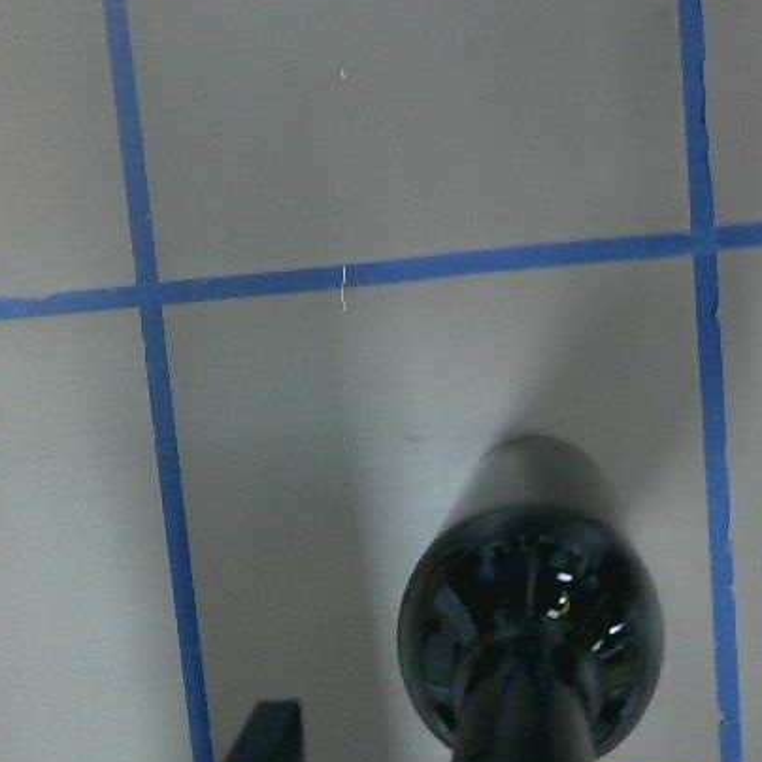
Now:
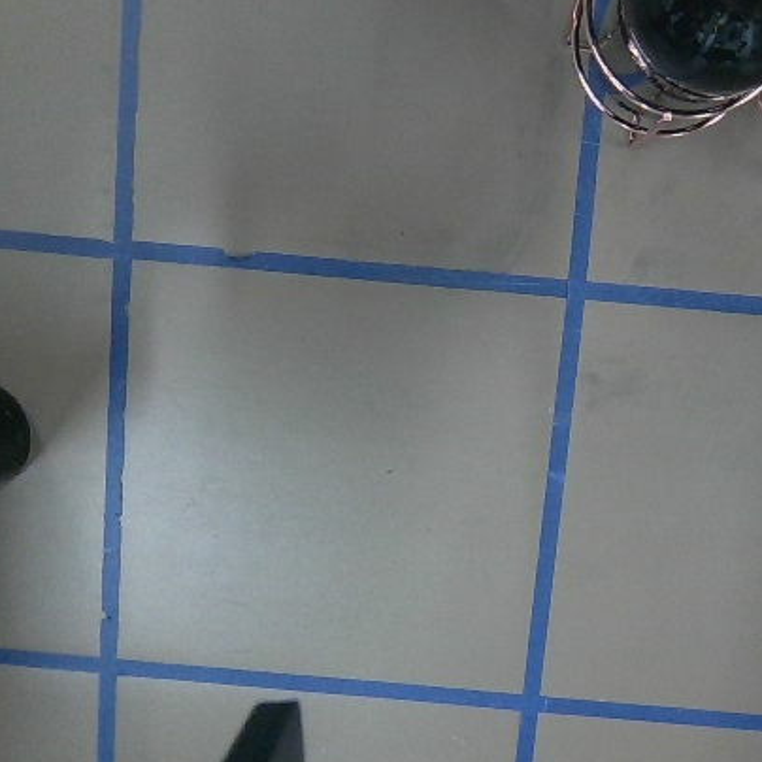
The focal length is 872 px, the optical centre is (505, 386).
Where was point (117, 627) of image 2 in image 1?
[740, 730]
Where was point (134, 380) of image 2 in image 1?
[734, 404]
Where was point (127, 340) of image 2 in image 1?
[719, 355]
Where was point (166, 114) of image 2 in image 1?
[742, 59]
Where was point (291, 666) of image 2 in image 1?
out of view
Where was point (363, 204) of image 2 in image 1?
out of view
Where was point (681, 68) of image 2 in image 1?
out of view
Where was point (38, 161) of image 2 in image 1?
[585, 149]
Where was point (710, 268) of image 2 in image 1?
out of view
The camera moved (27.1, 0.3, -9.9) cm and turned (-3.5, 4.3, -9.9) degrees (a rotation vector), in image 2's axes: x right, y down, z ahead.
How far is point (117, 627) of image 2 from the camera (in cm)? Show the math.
Match in image 1: (740, 730)
Lens distortion: small
With the camera's turn undone = (740, 730) rotated by (3.5, -4.3, 9.9) degrees = (612, 694)
Disparity in x = 612 - 117 = 495 px
Pixels from centre = 612 - 505 = 107 px
Depth = (focal length * move right - pixels from centre * move ahead) / disparity = (872 * 27.1 - 107 * (-9.9)) / 495 = (23631.2 - (-1059.3)) / 495 = 24690.5 / 495 = 49.9 cm
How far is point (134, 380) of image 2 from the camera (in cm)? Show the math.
Match in image 1: (734, 404)
Lens distortion: small
With the camera's turn undone = (734, 404) rotated by (3.5, -4.3, 9.9) degrees = (664, 384)
Disparity in x = 664 - 134 = 530 px
Pixels from centre = 664 - 505 = 159 px
Depth = (focal length * move right - pixels from centre * move ahead) / disparity = (872 * 27.1 - 159 * (-9.9)) / 530 = (23631.2 - (-1574.1)) / 530 = 25205.3 / 530 = 47.6 cm
